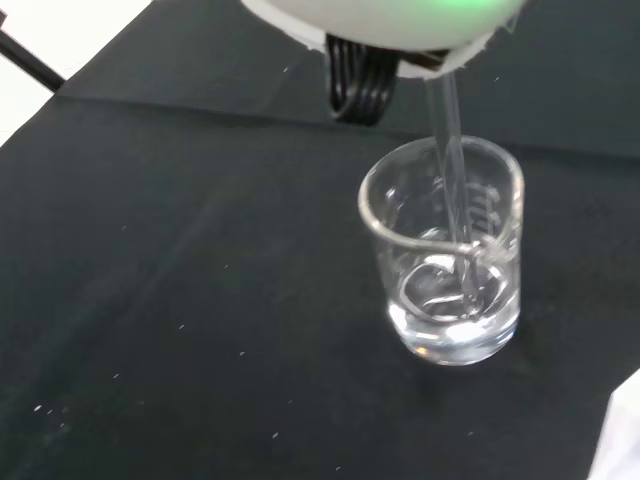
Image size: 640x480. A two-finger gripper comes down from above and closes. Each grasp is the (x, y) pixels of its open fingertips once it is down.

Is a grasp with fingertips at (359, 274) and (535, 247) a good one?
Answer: Yes

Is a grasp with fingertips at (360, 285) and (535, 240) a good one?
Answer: Yes

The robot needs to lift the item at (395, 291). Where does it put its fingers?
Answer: [[354, 269], [543, 250]]

